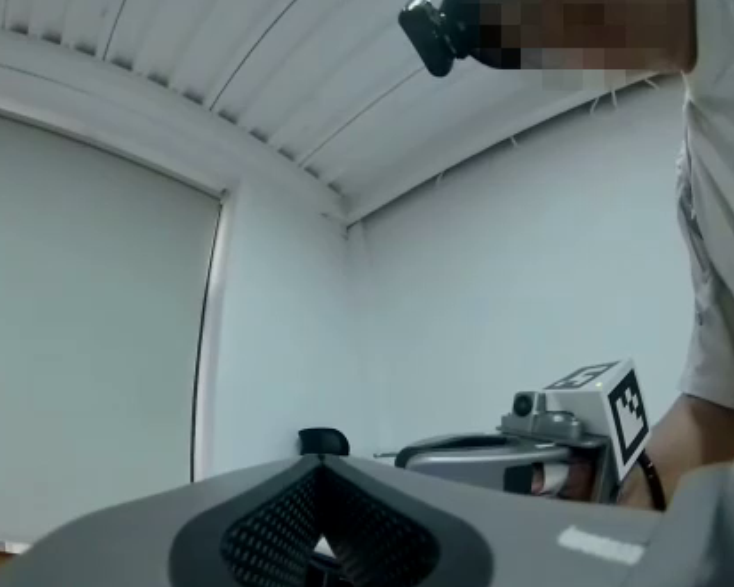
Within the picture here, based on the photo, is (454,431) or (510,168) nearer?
(454,431)

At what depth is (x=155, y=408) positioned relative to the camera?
870 millimetres

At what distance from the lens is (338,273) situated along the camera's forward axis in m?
1.938

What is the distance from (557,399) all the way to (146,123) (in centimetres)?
186.0

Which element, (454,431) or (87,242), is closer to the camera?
(87,242)

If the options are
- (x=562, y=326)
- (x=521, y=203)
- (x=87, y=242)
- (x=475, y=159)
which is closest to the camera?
(x=87, y=242)

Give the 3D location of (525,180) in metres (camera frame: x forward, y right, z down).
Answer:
(1.556, 0.986, -0.706)

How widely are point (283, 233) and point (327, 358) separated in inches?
32.48

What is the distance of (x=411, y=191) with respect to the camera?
2071 millimetres

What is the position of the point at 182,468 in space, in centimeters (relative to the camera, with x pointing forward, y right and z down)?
(85.5, -80.2, 77.4)

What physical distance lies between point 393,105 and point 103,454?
7.715 ft

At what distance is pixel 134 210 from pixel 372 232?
165.1 cm

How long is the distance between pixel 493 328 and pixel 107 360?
6.153 feet

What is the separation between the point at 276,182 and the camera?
1.701 m

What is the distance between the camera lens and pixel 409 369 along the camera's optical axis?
1619 millimetres

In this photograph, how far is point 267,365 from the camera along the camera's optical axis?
1196 millimetres

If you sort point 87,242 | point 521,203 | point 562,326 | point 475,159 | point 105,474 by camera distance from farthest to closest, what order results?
point 475,159
point 521,203
point 562,326
point 87,242
point 105,474

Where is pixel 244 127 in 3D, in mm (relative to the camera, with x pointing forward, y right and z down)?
(1489, -739, -1096)

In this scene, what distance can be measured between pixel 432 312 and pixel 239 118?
67.25 inches

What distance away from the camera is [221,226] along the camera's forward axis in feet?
4.685

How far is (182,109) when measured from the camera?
1.155 meters

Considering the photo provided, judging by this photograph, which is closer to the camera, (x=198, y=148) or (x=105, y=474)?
(x=105, y=474)

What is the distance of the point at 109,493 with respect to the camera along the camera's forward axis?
0.572 metres
